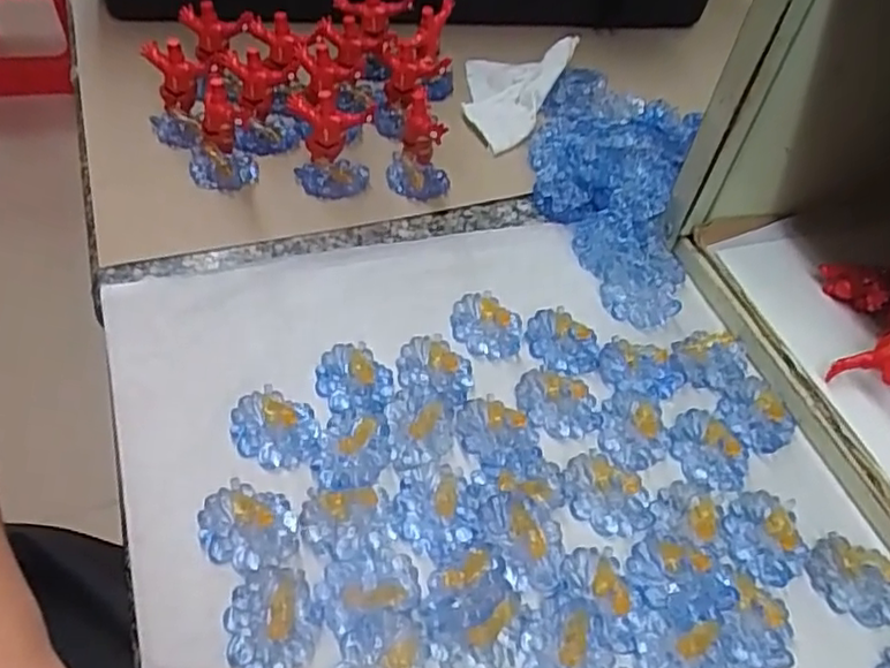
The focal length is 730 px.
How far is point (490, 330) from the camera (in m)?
0.34
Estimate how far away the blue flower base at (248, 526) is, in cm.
26.8
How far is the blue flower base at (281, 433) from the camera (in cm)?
29.4
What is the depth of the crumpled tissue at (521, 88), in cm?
45.0
